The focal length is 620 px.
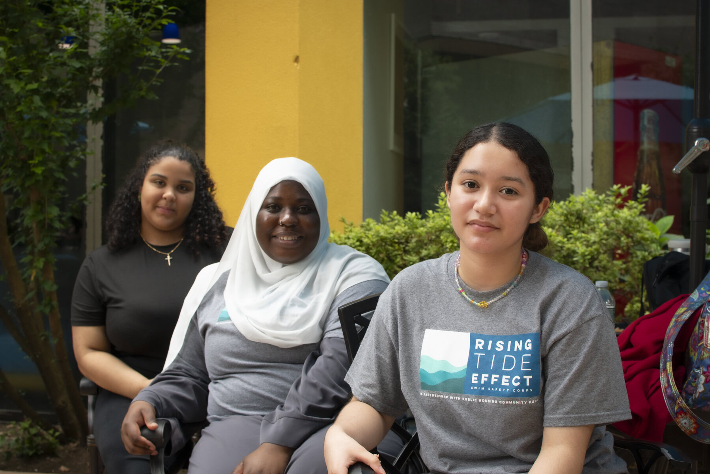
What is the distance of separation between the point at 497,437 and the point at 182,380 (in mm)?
1344

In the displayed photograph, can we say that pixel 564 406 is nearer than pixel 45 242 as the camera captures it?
Yes

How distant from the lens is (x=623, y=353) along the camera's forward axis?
211 centimetres

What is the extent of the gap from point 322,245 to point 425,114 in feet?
7.87

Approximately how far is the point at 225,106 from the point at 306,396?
2.76 meters

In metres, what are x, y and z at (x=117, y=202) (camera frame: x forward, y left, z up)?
(3.12, 1.20, 0.18)

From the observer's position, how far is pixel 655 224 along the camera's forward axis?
3.99 meters

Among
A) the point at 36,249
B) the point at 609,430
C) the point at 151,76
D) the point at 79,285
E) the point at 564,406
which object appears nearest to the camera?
the point at 564,406

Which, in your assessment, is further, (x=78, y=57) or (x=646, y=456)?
(x=78, y=57)

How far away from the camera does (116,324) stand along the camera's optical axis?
9.15 ft

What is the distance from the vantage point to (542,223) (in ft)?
12.1

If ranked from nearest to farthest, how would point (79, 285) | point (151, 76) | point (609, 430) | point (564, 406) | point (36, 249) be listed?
point (564, 406) < point (609, 430) < point (79, 285) < point (36, 249) < point (151, 76)

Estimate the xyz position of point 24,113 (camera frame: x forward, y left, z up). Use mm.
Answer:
(3594, 1920, 718)

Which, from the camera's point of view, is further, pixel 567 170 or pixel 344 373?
pixel 567 170

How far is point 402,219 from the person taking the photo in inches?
157

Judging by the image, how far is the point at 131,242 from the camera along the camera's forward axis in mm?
3016

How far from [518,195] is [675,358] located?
799 mm

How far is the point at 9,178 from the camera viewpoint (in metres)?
3.77

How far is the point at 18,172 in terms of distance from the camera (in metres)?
3.74

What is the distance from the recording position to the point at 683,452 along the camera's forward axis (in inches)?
78.5

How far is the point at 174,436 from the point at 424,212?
9.05ft

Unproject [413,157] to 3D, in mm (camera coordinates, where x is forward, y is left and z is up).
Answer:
(4727, -444, 604)

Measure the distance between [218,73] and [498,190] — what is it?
317 cm
